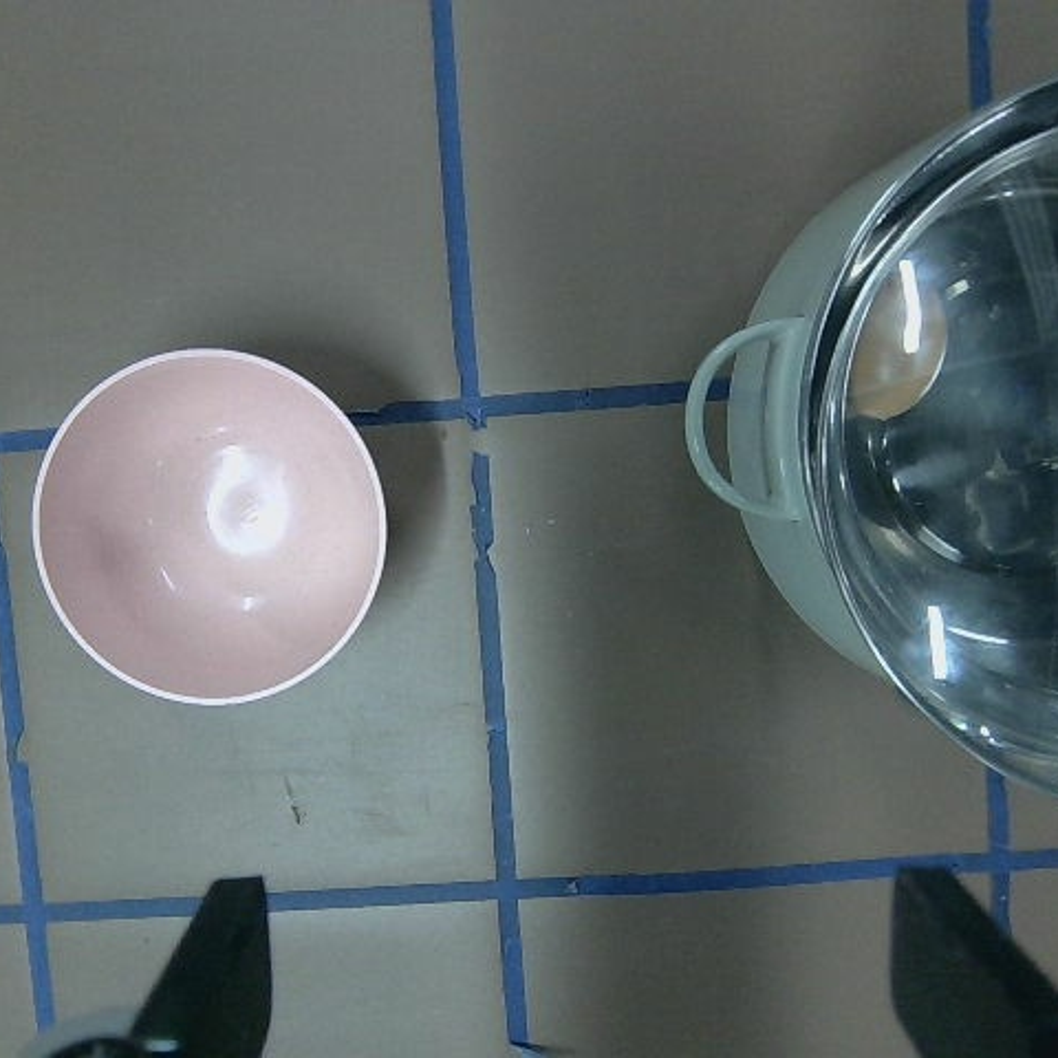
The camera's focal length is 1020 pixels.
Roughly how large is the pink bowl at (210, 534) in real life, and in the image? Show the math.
Physical span ≈ 14.7 cm
Opposite edges: (209, 351), (209, 704)
Apparent span = 704 - 351 = 353 px
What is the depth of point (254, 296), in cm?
48.5
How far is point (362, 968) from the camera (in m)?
0.51
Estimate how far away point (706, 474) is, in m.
0.36
